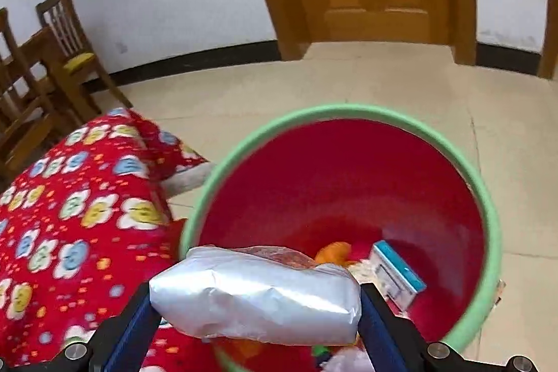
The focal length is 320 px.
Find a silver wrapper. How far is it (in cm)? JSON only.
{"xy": [228, 293], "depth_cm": 9.6}
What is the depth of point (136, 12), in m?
1.564
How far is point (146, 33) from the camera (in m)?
1.686
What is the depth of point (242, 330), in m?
0.097
